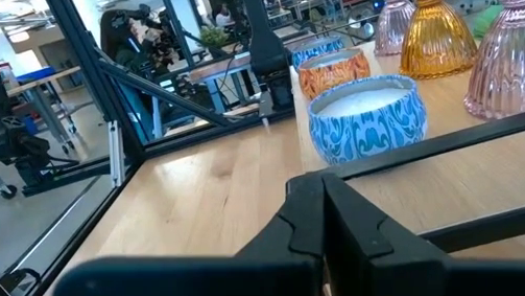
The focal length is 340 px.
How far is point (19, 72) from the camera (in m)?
4.436
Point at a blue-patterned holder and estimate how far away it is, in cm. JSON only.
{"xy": [357, 136], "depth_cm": 15.8}
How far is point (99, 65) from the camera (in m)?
0.694
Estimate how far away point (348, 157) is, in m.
0.165
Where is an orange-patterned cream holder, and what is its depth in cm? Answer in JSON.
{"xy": [340, 67], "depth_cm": 27.2}
